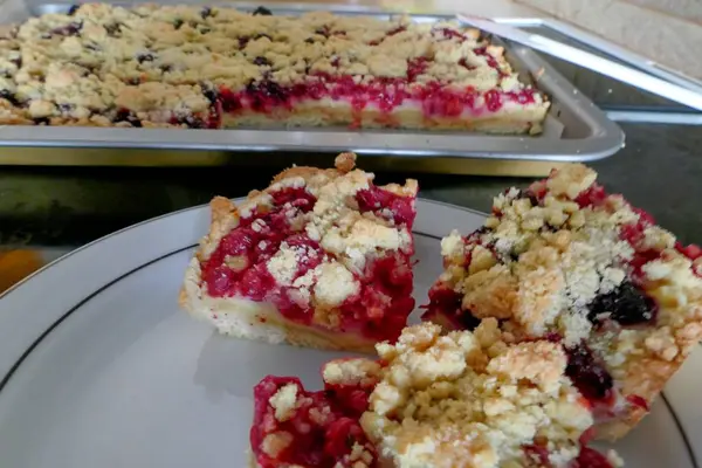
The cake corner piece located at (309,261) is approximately 75 millimeters in width.
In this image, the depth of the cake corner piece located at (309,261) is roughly 329 millimeters.
